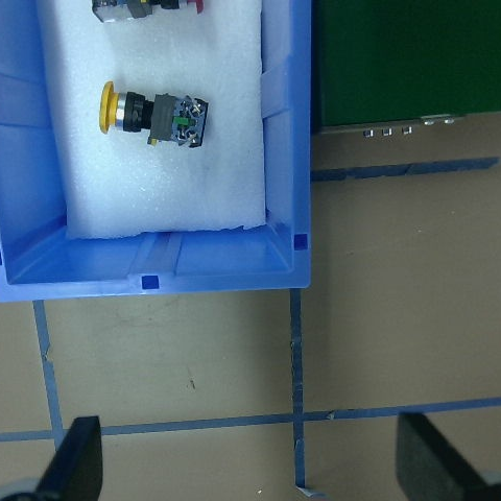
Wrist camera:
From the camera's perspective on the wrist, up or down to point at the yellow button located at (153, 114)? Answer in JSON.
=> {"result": "up"}
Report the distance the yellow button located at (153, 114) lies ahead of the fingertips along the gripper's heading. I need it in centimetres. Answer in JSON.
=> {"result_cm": 21.3}
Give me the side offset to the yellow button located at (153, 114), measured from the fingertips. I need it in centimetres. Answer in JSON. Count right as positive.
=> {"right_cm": -5.2}
